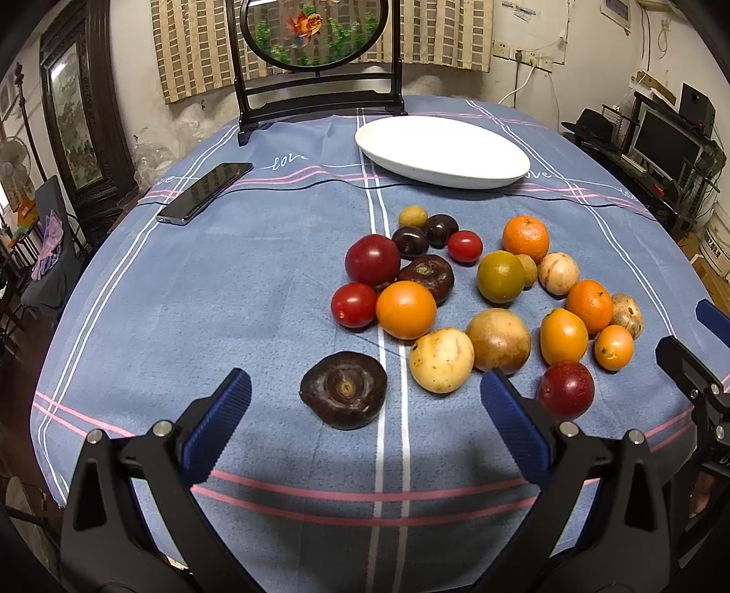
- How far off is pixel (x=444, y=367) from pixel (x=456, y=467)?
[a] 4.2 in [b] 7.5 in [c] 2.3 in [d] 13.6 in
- c
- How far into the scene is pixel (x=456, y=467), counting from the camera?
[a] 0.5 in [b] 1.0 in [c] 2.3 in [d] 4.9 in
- d
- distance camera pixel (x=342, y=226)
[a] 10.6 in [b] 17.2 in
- a
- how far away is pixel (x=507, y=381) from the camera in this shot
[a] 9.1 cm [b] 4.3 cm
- a
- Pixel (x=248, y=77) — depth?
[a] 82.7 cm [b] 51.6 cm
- a
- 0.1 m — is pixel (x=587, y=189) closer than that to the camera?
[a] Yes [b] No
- b
